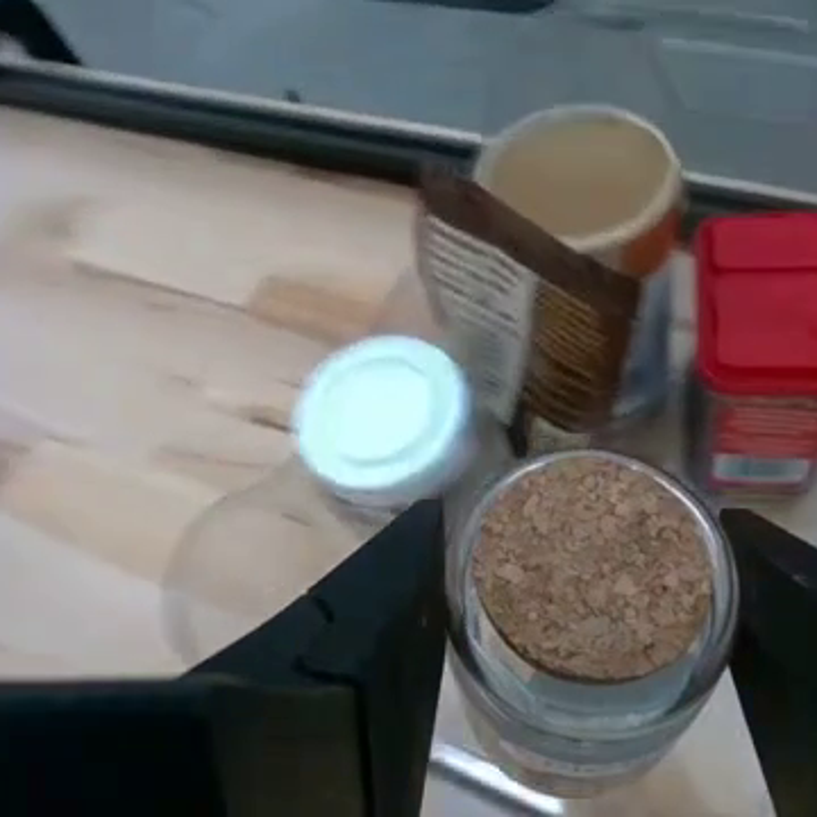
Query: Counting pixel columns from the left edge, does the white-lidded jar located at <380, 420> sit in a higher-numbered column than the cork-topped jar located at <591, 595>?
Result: no
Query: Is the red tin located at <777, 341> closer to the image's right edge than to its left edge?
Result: yes
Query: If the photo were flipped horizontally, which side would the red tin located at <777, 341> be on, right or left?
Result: left
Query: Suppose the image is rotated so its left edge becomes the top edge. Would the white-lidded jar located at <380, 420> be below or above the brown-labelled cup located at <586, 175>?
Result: above
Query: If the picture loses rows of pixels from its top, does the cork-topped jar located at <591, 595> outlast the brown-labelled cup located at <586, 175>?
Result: yes
